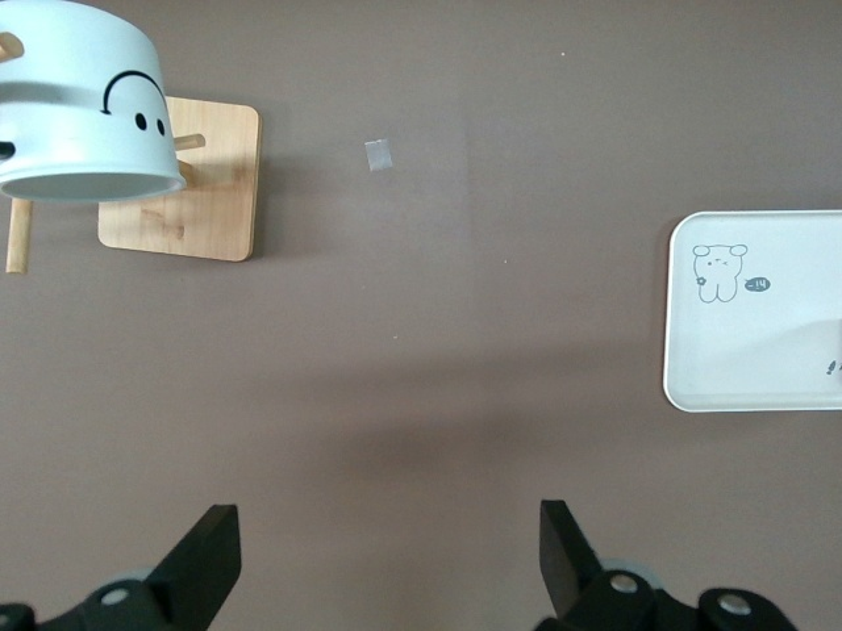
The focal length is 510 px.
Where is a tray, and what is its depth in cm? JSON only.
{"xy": [755, 275], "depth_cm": 55.0}
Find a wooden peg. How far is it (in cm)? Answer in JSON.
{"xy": [21, 207], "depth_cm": 31.0}
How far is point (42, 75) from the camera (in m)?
0.250
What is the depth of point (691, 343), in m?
0.559
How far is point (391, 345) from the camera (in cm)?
56.0
